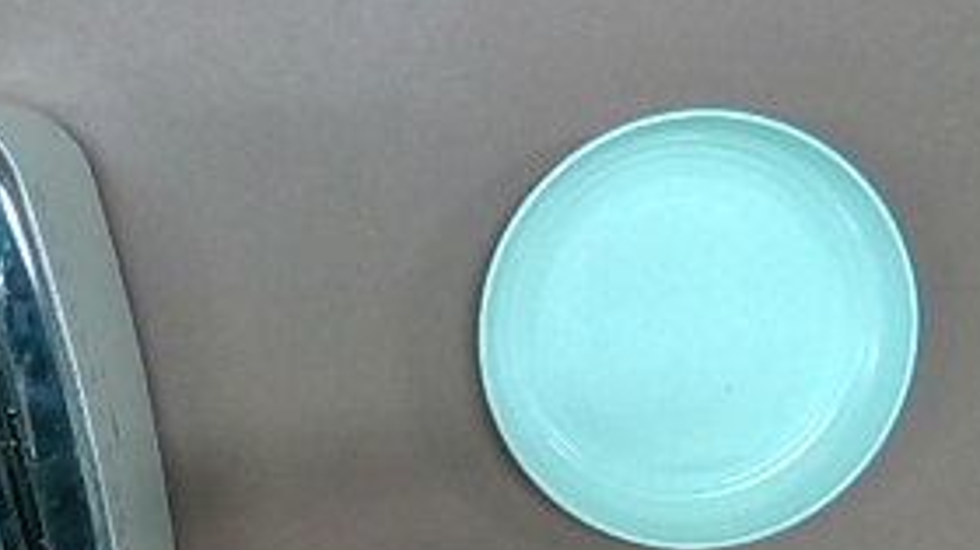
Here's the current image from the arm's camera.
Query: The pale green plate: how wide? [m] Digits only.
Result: 0.196
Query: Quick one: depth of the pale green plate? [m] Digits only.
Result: 0.618
